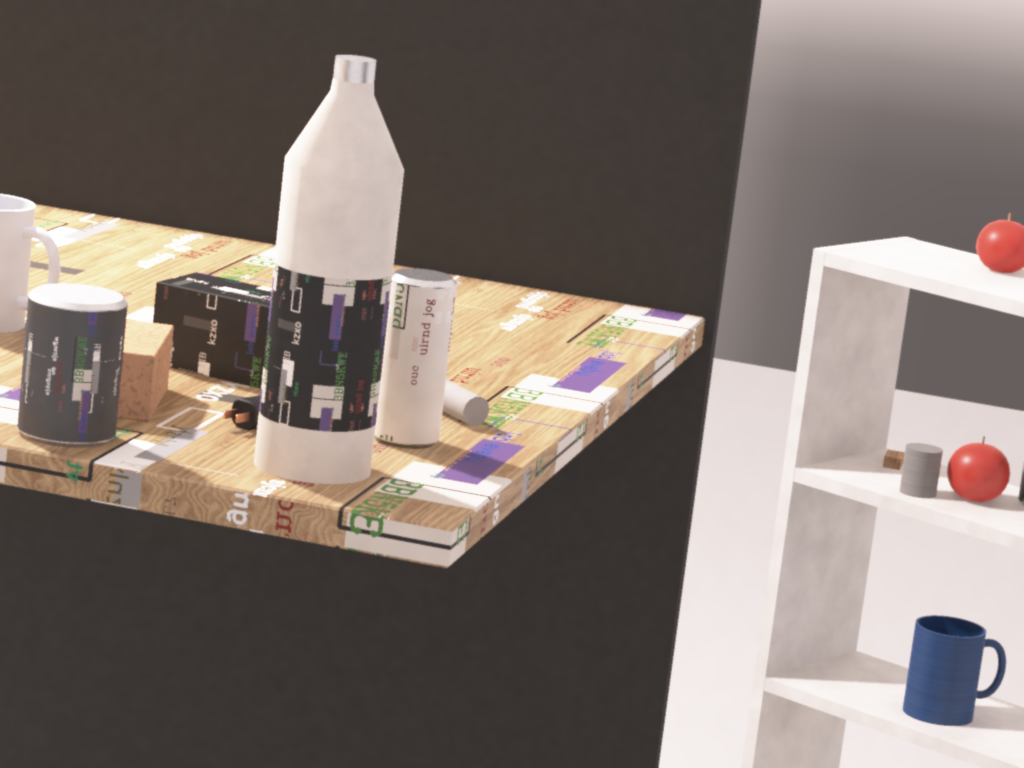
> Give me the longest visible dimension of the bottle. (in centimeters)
32 centimetres
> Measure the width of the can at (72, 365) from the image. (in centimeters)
7 centimetres
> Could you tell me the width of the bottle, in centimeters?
9 centimetres
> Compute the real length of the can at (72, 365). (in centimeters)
12 centimetres
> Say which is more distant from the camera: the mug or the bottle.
the mug
